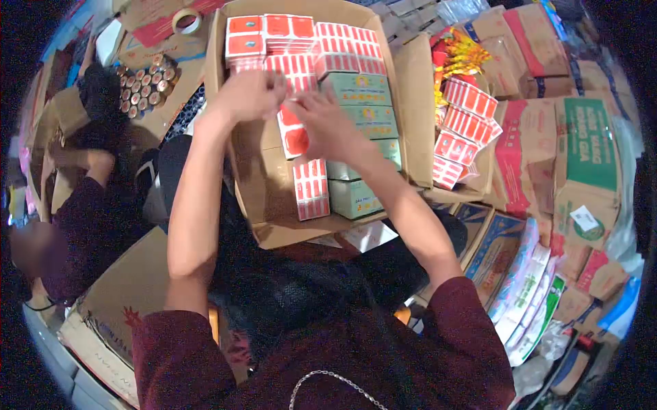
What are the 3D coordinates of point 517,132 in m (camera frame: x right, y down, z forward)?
(0.644, -0.250, 0.468)

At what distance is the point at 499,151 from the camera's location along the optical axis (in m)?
0.51

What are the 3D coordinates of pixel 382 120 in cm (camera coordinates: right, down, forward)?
(11.2, -17.9, 40.6)

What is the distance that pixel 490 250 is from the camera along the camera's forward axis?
25.68 inches

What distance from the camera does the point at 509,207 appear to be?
635 millimetres

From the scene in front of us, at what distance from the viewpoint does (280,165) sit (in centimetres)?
48.0

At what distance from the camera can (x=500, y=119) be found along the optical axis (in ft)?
1.80

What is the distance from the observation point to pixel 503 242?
616 mm

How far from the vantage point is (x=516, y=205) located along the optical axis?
595mm

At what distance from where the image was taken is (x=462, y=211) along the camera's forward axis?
836mm

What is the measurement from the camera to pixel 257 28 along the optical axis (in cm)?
29.1

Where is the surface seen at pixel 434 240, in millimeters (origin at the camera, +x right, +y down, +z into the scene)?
(163, 53, 293)

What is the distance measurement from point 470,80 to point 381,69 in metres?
0.26
